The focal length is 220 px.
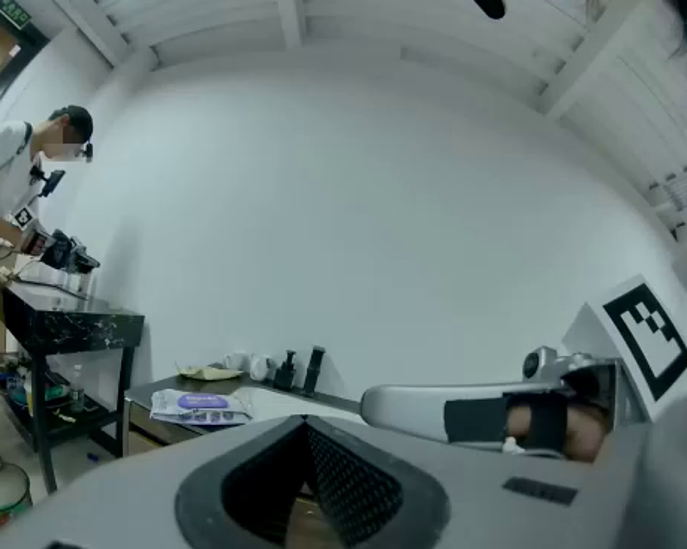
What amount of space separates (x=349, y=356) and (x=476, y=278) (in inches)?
23.61

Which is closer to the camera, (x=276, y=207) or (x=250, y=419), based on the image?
(x=250, y=419)

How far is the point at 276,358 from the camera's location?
0.785 meters

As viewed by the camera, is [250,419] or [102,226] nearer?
[250,419]

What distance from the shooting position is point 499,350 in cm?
83.9

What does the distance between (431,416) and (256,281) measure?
0.841 meters

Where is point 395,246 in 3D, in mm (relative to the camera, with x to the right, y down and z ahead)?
(204, -112, 896)

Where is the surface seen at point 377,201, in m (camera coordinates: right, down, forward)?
(0.144, -0.300, 0.932)

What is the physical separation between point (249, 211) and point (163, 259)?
45.9cm

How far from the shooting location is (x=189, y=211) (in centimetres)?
89.5

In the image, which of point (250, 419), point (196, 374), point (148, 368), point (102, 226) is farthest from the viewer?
point (102, 226)

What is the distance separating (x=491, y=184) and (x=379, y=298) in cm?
77.0

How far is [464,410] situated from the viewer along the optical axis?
8.8 centimetres

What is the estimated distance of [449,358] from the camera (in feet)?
2.693

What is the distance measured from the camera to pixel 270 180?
37.04 inches

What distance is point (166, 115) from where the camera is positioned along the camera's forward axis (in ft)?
3.425

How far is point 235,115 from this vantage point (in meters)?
1.034

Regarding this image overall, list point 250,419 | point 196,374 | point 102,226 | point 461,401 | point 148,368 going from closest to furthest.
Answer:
point 461,401 < point 250,419 < point 196,374 < point 148,368 < point 102,226

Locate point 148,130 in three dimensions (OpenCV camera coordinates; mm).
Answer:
(-1163, -983, 1013)

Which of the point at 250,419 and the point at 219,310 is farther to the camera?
the point at 219,310

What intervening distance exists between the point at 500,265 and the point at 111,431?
2.023 m

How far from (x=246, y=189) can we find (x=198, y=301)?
0.538 metres

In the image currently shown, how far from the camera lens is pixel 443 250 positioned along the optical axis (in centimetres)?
90.2
